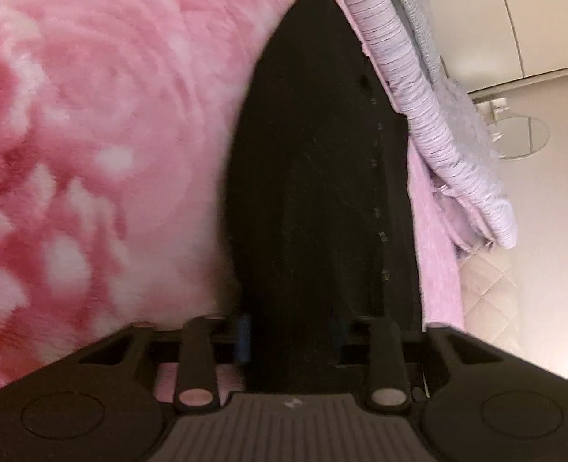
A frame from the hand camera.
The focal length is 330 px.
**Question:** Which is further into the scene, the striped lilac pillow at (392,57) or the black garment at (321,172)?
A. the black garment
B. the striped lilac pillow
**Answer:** B. the striped lilac pillow

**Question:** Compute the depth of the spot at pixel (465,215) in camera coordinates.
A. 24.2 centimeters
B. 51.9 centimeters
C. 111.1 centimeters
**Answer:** C. 111.1 centimeters

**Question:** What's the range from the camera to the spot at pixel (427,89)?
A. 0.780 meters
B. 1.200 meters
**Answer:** A. 0.780 meters

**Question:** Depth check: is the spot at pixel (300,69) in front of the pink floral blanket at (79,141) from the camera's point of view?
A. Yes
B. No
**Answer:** B. No

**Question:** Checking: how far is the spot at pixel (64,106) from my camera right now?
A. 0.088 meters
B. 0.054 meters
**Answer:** A. 0.088 meters

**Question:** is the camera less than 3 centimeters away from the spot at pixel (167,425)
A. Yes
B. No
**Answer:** B. No

